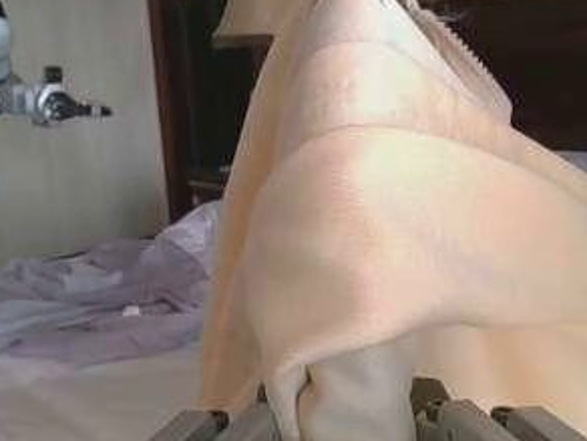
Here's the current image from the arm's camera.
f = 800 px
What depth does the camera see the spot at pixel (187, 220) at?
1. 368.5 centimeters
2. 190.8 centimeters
2
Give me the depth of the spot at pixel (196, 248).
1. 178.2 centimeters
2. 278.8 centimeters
1
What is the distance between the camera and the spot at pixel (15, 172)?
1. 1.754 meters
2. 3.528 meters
2
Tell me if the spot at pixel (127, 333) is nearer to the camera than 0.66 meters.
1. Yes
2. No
2
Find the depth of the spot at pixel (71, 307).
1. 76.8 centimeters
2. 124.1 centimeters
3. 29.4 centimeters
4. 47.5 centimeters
2
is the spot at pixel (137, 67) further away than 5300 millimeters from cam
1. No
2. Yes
1
